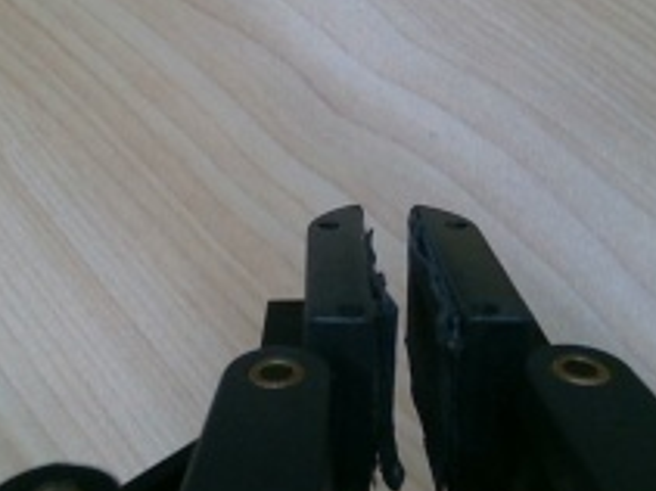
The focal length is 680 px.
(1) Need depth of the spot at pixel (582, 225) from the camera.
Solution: The spot at pixel (582, 225) sits about 15.6 centimeters away.
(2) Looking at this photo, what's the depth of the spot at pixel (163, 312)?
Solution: I'd estimate 15.6 centimeters.
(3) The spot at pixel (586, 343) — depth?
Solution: That's 15.0 centimeters.
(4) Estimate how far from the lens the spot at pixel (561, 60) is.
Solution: Its depth is about 16.6 centimeters.
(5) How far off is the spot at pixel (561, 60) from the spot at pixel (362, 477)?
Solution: approx 12.7 centimeters
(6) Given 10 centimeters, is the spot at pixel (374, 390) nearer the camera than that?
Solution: Yes
